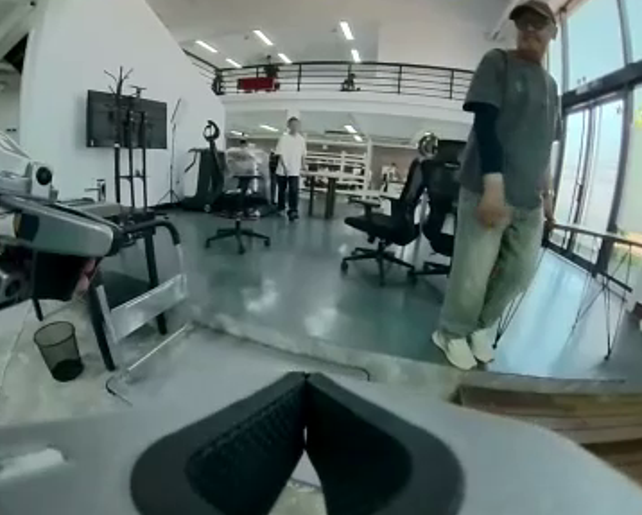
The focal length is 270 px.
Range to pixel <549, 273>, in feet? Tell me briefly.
Around 9.0ft.
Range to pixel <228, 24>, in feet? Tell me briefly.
Around 18.1ft.
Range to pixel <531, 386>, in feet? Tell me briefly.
Around 3.9ft.
